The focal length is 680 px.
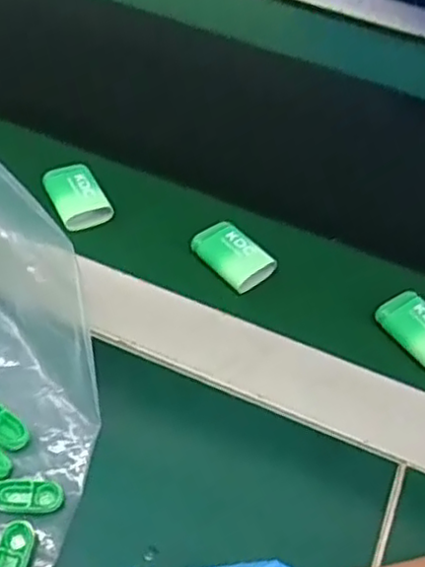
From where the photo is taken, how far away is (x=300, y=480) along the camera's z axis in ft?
1.288

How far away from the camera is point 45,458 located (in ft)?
1.142

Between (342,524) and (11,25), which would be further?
(11,25)

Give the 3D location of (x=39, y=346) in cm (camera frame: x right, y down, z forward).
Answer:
(-9.8, 3.6, 37.7)

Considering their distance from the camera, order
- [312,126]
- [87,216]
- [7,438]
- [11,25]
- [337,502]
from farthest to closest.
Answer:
[11,25] → [312,126] → [87,216] → [337,502] → [7,438]

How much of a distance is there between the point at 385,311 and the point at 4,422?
0.791 feet

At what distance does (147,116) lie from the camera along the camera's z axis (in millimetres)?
790

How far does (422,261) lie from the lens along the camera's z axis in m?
0.734

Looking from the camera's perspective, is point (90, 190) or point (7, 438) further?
point (90, 190)

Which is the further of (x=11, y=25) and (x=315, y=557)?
(x=11, y=25)

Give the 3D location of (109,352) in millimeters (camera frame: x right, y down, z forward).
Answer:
(-61, 41, 398)

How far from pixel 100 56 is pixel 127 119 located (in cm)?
7.6

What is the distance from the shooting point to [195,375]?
15.47 inches

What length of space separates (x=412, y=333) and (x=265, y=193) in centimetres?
37.9

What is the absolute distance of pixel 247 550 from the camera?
1.349 ft

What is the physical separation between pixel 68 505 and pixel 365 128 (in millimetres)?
485

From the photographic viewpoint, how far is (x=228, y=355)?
39.9 cm

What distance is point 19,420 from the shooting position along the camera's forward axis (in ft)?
1.163

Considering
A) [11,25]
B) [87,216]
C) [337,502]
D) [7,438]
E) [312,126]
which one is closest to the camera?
[7,438]

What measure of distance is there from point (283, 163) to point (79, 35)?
0.278 m

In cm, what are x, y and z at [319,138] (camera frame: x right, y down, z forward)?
(11.0, -14.9, 70.7)

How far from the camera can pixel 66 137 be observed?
2.850 ft

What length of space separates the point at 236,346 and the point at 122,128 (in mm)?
486
